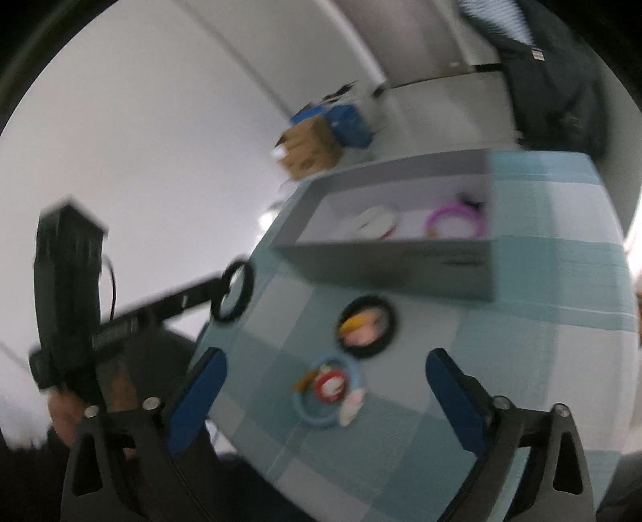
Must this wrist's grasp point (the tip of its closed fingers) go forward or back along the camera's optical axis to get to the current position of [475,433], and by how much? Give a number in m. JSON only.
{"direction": "back", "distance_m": 0.071}

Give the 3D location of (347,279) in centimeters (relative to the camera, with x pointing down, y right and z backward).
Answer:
(0.0, 1.7, -20.6)

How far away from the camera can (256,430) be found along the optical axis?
0.181 m

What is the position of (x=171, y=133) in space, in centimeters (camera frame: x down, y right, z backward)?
(-60.3, -65.1, -74.7)

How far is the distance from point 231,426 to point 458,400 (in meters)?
0.211

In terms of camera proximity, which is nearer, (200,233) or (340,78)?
(200,233)

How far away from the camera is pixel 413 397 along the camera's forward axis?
0.451 feet

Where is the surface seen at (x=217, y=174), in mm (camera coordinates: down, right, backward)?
(-460, -486, -951)

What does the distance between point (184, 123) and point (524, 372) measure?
1.226m

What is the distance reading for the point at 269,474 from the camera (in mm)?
148

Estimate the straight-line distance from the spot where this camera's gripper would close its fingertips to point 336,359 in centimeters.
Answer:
5.9

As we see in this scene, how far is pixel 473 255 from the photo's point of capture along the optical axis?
0.379ft

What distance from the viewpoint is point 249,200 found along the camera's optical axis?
3.581ft

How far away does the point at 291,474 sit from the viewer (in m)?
0.141

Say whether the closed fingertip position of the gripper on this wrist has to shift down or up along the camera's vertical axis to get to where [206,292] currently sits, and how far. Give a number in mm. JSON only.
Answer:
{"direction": "up", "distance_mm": 27}

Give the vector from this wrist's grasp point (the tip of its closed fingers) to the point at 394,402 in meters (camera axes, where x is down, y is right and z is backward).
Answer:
(0.043, 0.042, -0.013)

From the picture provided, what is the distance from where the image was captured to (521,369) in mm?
106

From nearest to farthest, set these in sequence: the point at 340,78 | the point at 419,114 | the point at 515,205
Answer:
the point at 515,205, the point at 419,114, the point at 340,78

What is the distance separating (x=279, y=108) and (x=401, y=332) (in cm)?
138.5

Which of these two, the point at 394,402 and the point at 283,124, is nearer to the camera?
the point at 394,402

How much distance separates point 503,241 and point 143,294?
1.075m

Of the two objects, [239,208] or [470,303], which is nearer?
[470,303]

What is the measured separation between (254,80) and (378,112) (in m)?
0.809

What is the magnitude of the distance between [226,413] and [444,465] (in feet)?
0.669

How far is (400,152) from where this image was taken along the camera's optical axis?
109.6 centimetres

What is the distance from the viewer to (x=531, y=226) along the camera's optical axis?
0.147m

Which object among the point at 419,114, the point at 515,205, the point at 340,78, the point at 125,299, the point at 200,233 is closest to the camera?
the point at 515,205
